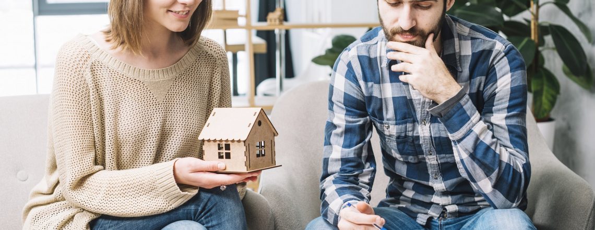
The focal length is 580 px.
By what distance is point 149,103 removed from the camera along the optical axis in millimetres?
1379

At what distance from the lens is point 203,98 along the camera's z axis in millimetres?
1467

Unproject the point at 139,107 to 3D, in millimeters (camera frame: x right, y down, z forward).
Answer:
(-374, -17, 1365)

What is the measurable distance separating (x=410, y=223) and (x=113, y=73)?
81cm

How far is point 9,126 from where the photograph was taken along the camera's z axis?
163 cm

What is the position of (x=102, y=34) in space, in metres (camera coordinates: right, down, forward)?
(-0.48, -0.20, 1.43)

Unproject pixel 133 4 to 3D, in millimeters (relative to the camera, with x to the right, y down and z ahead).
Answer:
(-378, -253, 1329)

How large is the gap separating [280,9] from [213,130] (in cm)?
188

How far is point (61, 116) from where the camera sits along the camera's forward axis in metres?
1.28

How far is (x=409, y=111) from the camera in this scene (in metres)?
1.46

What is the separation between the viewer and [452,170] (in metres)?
1.45

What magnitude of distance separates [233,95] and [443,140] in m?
3.08

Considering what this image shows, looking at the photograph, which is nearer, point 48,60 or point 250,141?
point 250,141

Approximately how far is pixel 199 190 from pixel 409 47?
59 centimetres

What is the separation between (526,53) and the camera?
2.44 m

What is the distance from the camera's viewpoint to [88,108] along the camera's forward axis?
1.32m

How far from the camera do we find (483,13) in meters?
2.47

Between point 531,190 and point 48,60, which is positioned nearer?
point 531,190

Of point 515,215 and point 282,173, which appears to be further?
point 282,173

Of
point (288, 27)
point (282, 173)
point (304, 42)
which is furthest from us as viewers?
point (304, 42)

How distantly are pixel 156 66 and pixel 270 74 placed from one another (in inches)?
146

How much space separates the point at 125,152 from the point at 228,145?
32 cm

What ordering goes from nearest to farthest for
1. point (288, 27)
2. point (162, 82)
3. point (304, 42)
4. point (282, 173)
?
point (162, 82), point (282, 173), point (288, 27), point (304, 42)
